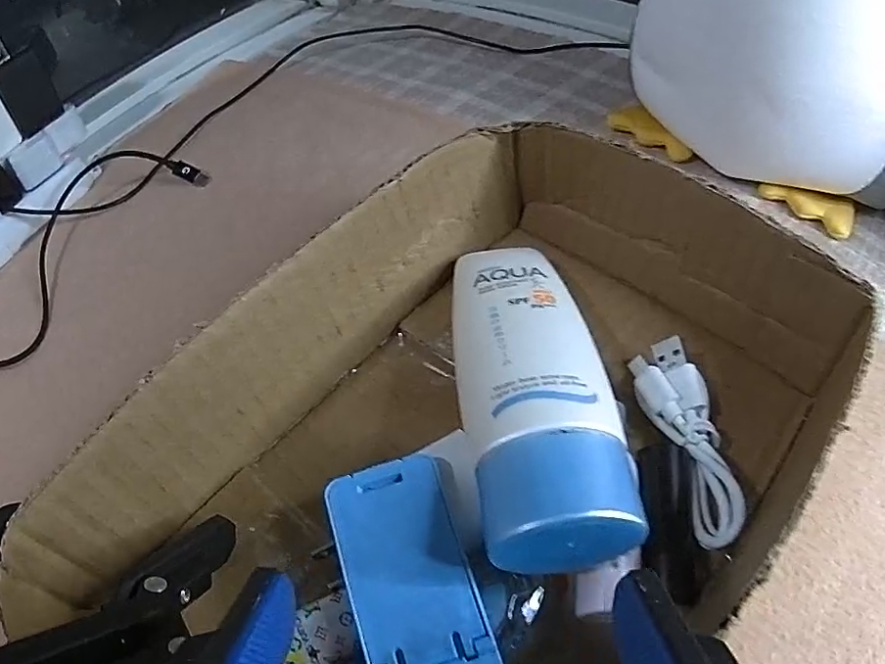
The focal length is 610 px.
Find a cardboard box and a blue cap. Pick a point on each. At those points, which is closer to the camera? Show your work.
Cardboard box: at (326, 371), depth ≈ 22.8 cm
Blue cap: at (559, 495), depth ≈ 14.7 cm
Depths: 14.7 < 22.8
Answer: blue cap
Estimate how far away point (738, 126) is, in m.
0.246
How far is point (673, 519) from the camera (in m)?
0.175
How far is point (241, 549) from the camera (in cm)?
20.0
